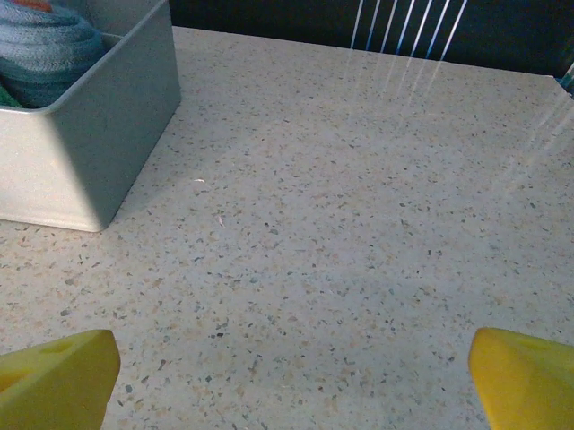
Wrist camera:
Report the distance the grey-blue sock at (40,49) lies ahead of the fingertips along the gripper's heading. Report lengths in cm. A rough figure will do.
10 cm
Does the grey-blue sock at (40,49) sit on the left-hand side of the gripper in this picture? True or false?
true
